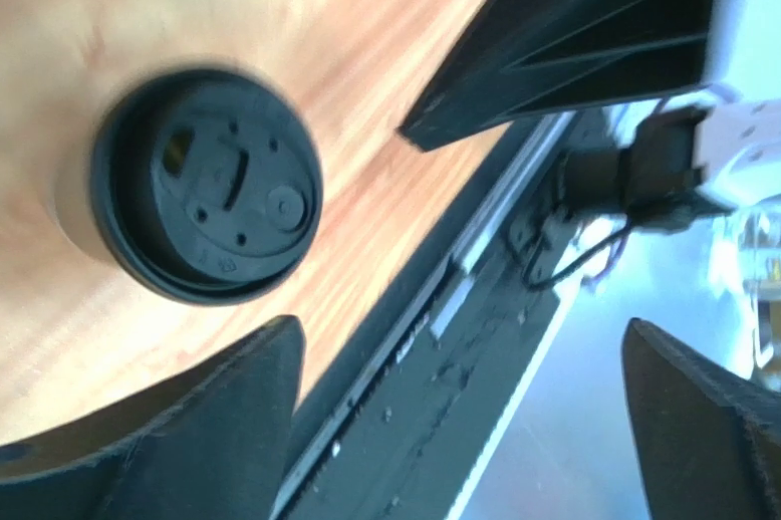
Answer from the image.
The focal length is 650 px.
<question>What's the distance from my viewpoint to the black lid at (203, 168) in metres? Tell me briefly.</question>
<answer>The camera is 0.22 metres from the black lid at (203, 168).</answer>
<question>How much jaw opening does the black lid at (203, 168) require in metres? Tell me briefly.</question>
<answer>Something like 0.08 metres.</answer>
